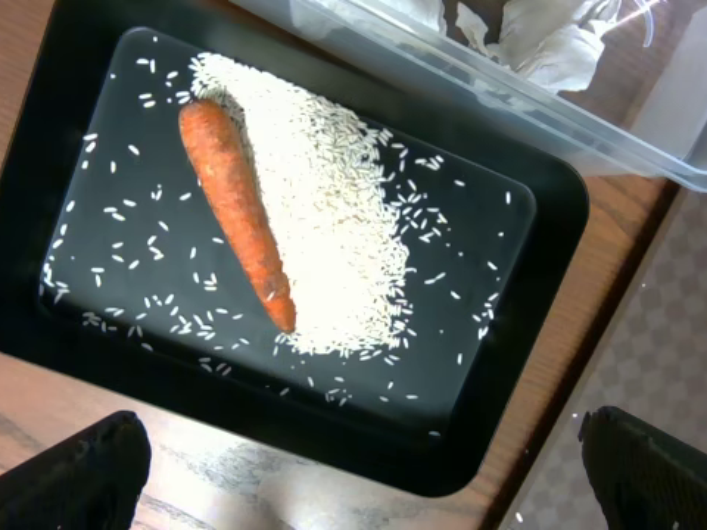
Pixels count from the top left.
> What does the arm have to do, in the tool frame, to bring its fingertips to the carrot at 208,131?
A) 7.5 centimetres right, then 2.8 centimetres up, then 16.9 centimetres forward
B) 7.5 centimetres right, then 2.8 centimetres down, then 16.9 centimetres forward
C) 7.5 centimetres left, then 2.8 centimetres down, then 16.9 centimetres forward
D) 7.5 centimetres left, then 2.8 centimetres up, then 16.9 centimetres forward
D)
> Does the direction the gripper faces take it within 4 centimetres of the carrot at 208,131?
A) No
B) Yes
A)
